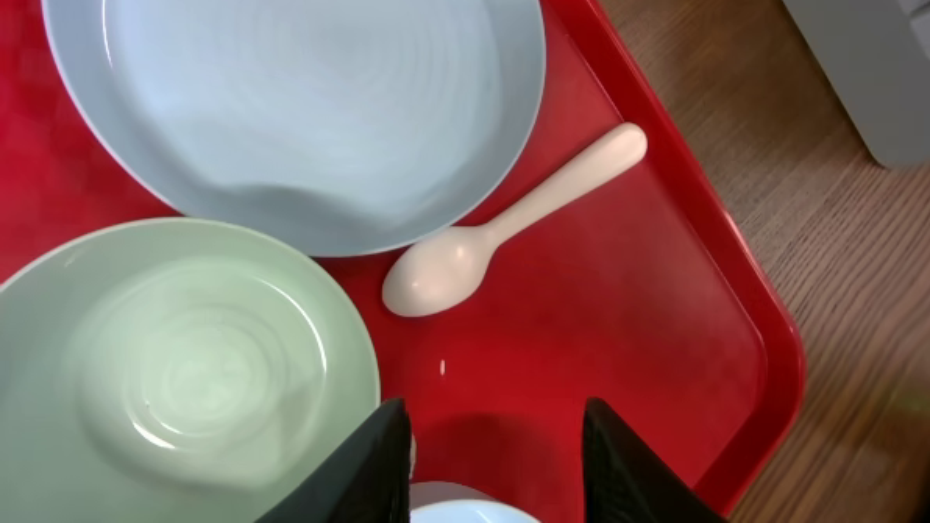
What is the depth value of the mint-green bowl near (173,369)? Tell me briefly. 19.3cm, roughly.
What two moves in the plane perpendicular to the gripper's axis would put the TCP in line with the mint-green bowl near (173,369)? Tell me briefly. It's 12.5cm left and 5.6cm down in the gripper's frame.
